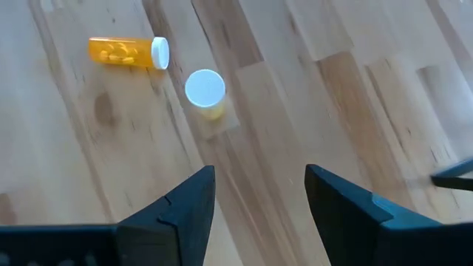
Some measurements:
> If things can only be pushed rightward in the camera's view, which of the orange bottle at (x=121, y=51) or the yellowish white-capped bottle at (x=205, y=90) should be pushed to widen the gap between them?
the yellowish white-capped bottle
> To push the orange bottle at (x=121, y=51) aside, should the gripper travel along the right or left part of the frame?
left
